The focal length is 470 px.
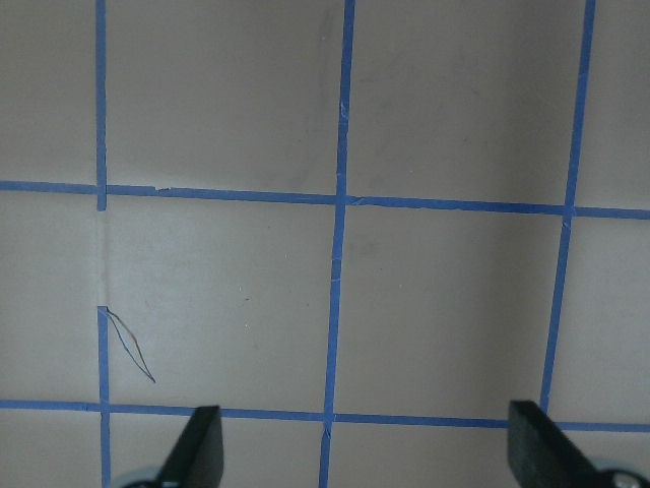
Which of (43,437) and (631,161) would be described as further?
(43,437)

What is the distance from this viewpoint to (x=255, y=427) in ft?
1.722

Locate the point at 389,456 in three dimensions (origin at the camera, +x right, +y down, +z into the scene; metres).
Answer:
(0.070, 0.240, 0.532)

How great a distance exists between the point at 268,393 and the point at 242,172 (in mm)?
242

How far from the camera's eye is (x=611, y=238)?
49.9cm

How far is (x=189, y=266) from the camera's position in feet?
1.631

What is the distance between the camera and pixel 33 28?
46.0cm

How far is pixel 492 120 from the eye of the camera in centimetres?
47.9

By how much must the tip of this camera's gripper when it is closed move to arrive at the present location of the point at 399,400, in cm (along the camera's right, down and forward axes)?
(6.8, 11.5, 36.2)

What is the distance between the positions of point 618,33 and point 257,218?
1.336 ft

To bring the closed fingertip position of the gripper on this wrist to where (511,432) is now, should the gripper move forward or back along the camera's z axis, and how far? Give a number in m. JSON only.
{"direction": "back", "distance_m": 0.018}

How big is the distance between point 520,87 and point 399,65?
0.407ft

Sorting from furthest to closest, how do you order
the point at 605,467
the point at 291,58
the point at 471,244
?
the point at 605,467, the point at 471,244, the point at 291,58

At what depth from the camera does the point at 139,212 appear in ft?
1.601

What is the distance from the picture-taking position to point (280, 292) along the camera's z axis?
1.649ft

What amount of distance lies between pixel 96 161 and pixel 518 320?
472mm

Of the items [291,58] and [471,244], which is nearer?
[291,58]

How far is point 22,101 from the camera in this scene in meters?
0.470

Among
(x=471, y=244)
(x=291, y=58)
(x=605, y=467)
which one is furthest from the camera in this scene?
(x=605, y=467)

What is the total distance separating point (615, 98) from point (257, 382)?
477mm

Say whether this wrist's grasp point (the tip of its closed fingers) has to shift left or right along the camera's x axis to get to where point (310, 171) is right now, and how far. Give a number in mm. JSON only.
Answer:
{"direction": "left", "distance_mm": 29}

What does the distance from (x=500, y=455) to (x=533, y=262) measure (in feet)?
0.733

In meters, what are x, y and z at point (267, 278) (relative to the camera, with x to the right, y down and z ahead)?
(-0.063, 0.036, 0.500)

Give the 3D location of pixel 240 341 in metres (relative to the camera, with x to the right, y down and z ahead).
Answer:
(-0.094, 0.105, 0.510)

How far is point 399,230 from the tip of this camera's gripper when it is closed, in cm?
34.8

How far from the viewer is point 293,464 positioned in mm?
532

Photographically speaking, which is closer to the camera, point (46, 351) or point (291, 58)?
point (291, 58)
